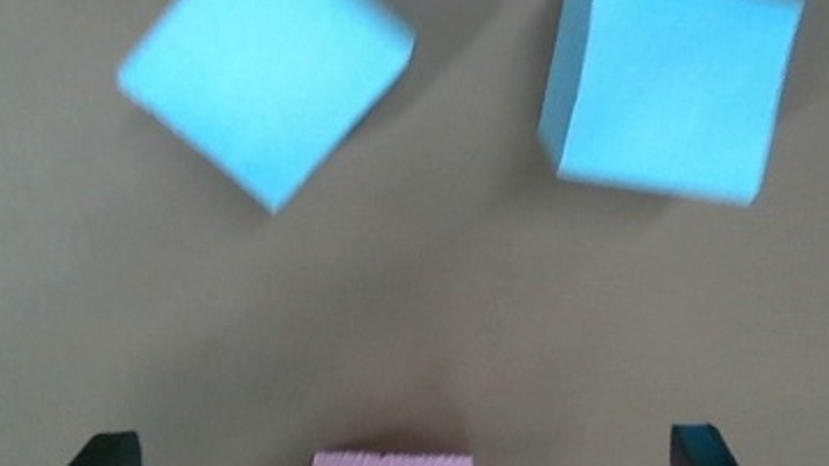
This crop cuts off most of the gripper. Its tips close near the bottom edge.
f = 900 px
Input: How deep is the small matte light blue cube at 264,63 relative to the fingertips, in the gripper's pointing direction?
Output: 96 millimetres.
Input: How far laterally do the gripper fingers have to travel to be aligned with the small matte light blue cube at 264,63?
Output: Left: 45 millimetres.
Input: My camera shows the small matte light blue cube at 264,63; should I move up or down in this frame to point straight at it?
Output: Up.
